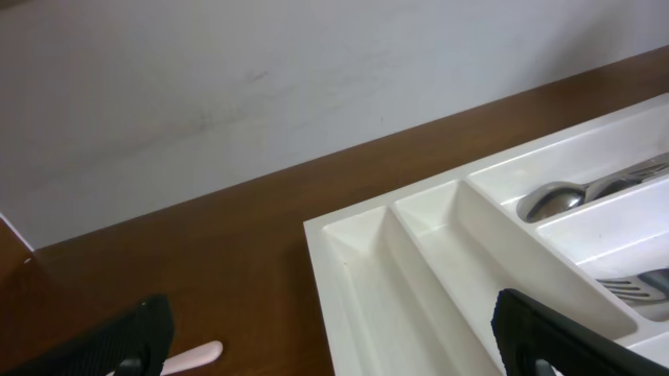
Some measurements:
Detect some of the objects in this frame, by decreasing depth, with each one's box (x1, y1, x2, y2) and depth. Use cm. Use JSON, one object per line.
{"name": "metal spoon", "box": [516, 152, 669, 222], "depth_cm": 34.6}
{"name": "white cutlery tray", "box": [304, 94, 669, 376], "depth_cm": 32.8}
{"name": "pink plastic handle", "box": [161, 340, 223, 376], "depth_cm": 30.3}
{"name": "metal fork", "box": [598, 268, 669, 304], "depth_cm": 25.3}

